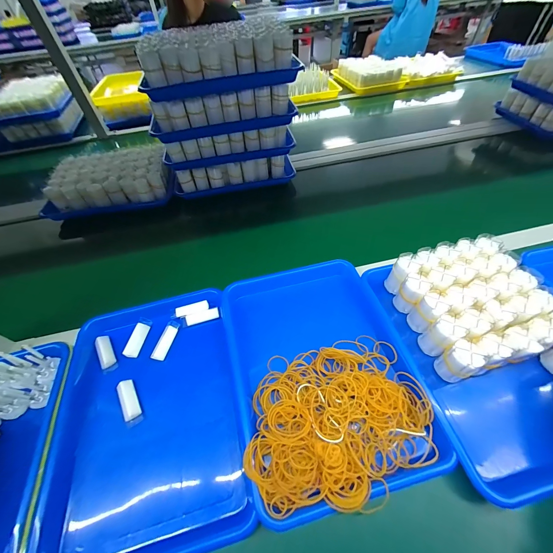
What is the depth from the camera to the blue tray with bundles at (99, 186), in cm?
71.8
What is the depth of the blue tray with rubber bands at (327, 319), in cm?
38.2
